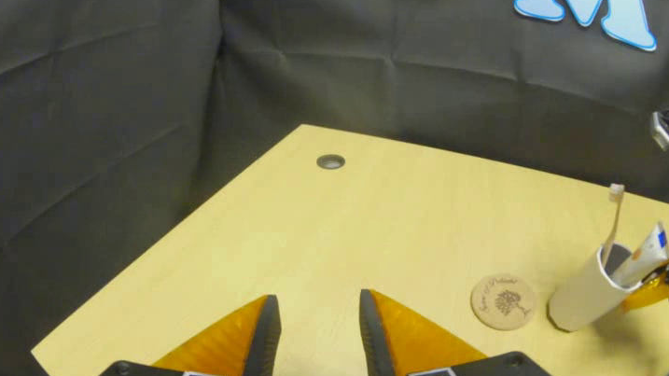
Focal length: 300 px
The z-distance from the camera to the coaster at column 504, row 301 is 35.3 centimeters.
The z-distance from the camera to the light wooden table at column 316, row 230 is 49.1 centimeters.
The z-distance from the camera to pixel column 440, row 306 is 36.3 centimeters.
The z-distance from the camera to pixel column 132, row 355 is 25.0 centimeters.
